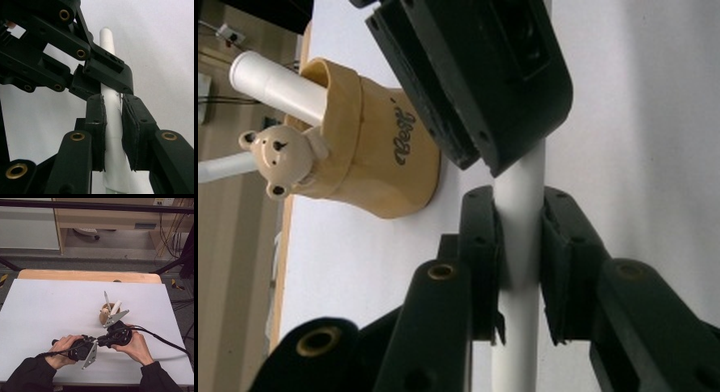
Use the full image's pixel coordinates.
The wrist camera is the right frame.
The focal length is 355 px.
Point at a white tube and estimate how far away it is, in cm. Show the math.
Pixel: (280, 83)
Endpoints: (270, 105), (289, 68)
Size in pixels = √((289 − 270)² + (105 − 68)²) = 42 px
True size ≈ 2.3 cm
Depth = focal length × true size ÷ size in pixels = 355 × 2.3 ÷ 42 = 19.4 cm
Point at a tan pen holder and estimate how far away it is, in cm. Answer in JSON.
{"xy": [378, 155], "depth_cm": 19.4}
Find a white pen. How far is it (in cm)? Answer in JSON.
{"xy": [520, 203], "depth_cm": 8.6}
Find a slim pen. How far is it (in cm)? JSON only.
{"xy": [208, 172], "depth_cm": 19.6}
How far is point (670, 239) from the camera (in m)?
0.13
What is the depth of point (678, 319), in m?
0.06
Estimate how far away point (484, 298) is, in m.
0.08
